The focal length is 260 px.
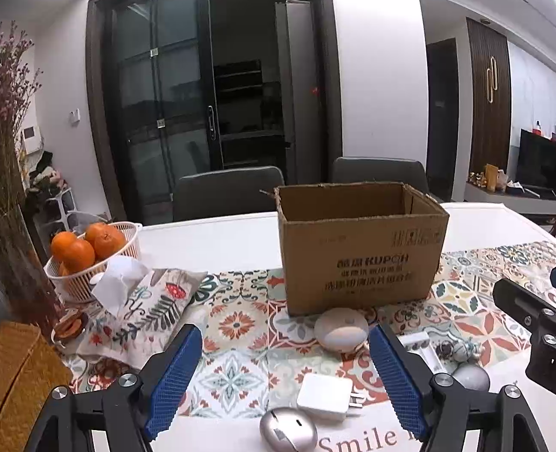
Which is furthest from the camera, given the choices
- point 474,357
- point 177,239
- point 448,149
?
point 448,149

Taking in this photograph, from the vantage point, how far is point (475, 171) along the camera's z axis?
227.0 centimetres

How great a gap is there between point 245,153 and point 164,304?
1.744 metres

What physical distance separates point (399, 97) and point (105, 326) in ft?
5.640

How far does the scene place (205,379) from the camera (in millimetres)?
274

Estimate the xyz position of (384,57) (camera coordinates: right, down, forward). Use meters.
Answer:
(0.616, -1.033, 1.247)

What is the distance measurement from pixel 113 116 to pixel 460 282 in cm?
195.9

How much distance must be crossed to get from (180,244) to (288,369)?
1.455ft

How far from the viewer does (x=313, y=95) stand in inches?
61.14

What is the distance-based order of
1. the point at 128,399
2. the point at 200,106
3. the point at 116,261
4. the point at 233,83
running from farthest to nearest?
the point at 233,83
the point at 200,106
the point at 116,261
the point at 128,399

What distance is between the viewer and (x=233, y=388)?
0.858ft

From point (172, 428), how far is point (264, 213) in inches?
23.86

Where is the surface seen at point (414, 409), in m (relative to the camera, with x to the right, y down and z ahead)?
(0.042, 0.055, 0.058)

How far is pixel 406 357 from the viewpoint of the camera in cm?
7.8

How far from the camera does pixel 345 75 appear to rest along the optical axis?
4.279 feet

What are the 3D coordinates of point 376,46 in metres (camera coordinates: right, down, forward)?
(0.560, -1.091, 1.218)

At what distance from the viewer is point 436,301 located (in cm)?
35.9

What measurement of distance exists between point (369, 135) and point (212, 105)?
957 mm

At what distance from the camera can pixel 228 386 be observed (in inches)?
10.41

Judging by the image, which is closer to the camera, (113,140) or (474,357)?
(474,357)

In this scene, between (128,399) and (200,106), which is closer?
(128,399)

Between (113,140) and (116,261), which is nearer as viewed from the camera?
(116,261)

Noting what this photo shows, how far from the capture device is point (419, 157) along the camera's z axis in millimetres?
1516
